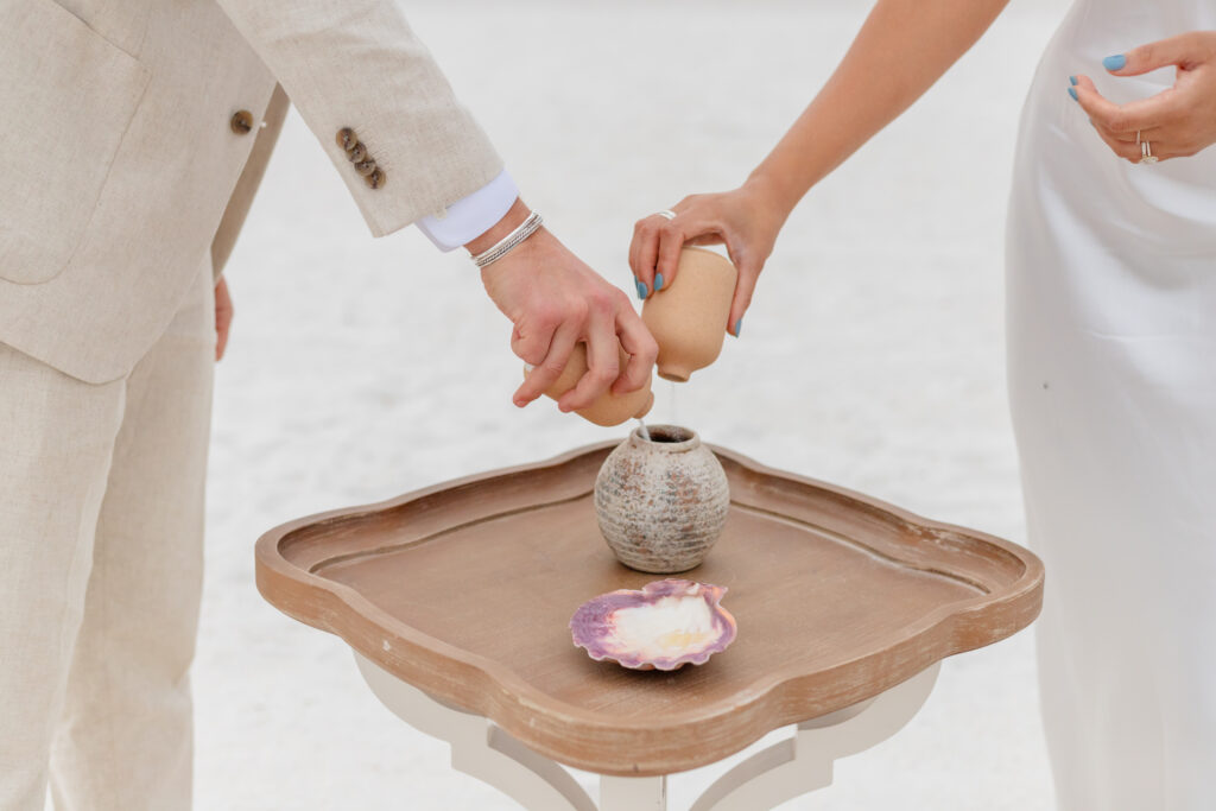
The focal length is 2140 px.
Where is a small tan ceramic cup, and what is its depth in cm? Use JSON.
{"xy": [691, 314], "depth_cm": 173.0}
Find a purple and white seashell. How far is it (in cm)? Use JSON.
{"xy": [654, 625], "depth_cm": 156.8}
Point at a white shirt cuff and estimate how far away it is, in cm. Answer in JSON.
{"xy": [470, 214], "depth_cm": 160.1}
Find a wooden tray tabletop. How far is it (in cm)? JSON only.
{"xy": [549, 558], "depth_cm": 174.8}
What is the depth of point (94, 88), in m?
1.567
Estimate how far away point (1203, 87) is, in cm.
162.3
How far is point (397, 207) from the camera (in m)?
1.573
